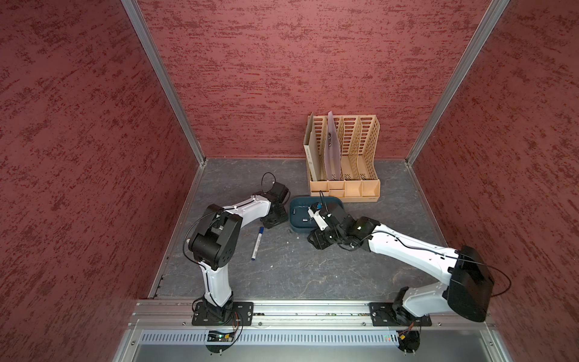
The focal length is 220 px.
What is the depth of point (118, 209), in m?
0.687
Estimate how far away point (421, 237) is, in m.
0.945
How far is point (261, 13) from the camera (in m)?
0.734
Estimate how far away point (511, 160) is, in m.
0.684
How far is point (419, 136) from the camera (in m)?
1.134
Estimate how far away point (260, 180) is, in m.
1.136
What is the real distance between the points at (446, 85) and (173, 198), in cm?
130.4
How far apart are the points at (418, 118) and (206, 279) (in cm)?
112.1
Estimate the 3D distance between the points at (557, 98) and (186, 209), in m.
1.373
